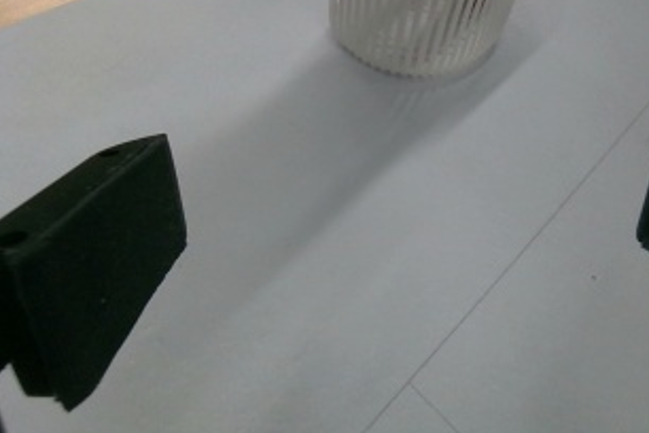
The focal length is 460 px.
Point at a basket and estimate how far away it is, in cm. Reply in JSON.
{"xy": [427, 3], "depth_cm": 23.8}
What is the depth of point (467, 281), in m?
0.22
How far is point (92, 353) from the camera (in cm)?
6.4
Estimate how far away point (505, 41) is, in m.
0.32
